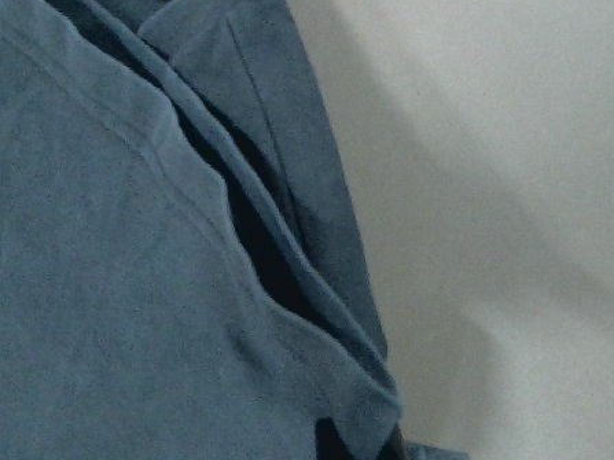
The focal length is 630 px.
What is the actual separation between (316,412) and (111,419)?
7.3 cm

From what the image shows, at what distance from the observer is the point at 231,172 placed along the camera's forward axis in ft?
0.643

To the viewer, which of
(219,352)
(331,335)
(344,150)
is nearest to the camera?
(331,335)

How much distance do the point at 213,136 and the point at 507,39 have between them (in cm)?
10.1

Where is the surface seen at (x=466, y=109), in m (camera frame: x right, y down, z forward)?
(0.053, -0.040, 0.211)

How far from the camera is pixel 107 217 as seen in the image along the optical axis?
21.2 cm

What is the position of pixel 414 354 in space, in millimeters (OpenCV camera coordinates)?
(36, 42, 214)

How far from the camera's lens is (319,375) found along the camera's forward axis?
6.55 inches

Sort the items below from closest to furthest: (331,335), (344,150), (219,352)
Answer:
1. (331,335)
2. (219,352)
3. (344,150)

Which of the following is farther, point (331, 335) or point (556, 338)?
point (556, 338)

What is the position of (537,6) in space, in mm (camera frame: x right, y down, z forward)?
(75, -73, 205)

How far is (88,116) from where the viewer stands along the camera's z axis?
0.708 feet

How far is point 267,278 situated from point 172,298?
0.036m

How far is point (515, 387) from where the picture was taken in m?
0.205

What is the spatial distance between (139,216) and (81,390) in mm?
60

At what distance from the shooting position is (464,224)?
211mm

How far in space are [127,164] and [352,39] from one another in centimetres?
8.8

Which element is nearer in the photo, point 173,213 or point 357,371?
point 357,371

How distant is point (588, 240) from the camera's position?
0.203 meters

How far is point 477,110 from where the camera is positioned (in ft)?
0.690

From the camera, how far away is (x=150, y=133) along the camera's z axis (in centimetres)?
20.7
